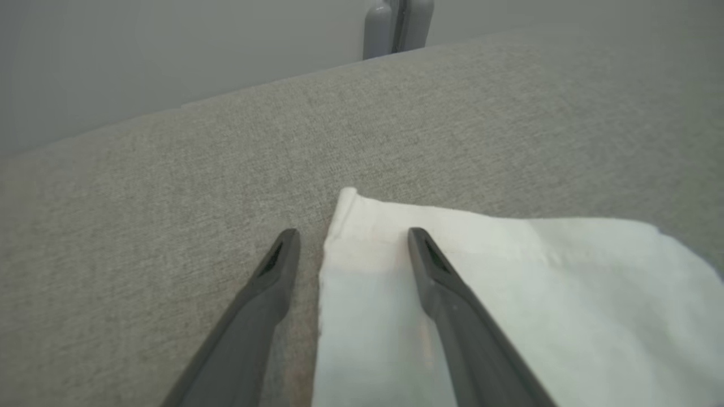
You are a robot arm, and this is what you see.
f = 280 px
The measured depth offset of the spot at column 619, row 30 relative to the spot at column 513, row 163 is 3.0 inches.
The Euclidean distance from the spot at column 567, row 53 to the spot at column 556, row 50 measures 0.3 inches.
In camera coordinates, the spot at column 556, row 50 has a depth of 6.9 inches.
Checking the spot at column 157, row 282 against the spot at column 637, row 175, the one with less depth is the spot at column 157, row 282.
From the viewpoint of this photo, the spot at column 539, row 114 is 5.5 inches away.
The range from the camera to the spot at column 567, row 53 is 6.8 inches.
